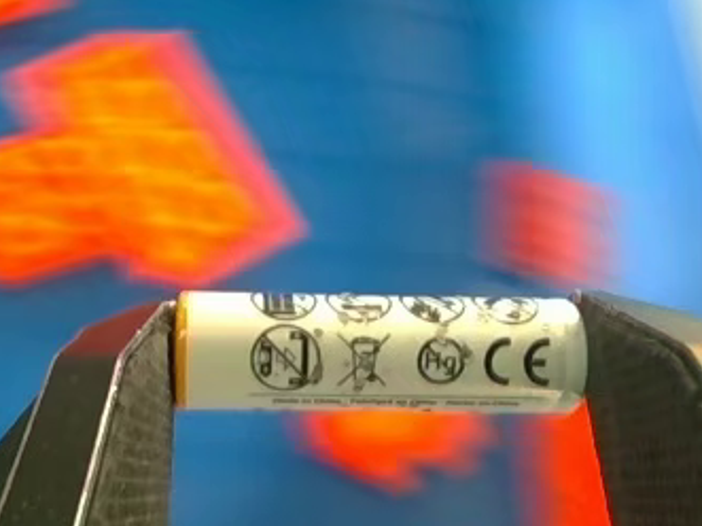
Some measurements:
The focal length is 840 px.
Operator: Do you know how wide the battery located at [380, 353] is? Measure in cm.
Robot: 1.3 centimetres
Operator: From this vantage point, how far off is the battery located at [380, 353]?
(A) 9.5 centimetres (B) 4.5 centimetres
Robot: A
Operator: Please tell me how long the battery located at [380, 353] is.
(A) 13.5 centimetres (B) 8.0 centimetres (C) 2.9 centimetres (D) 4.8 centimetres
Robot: D
